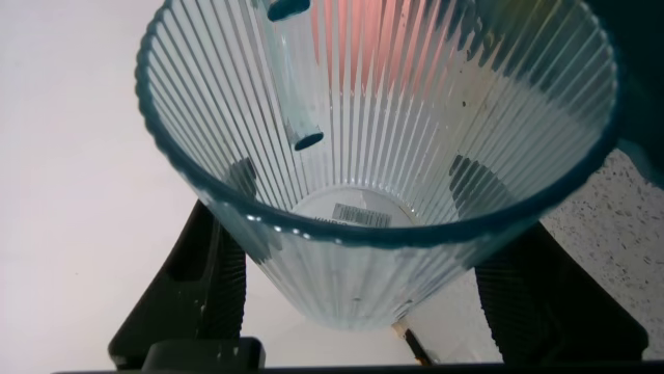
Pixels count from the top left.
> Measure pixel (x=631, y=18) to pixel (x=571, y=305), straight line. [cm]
I get 13.1 cm.
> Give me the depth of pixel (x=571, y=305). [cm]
7.1 cm from the camera.
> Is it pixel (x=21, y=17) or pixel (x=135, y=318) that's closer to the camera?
Should be pixel (x=135, y=318).
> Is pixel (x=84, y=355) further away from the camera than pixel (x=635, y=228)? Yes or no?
Yes
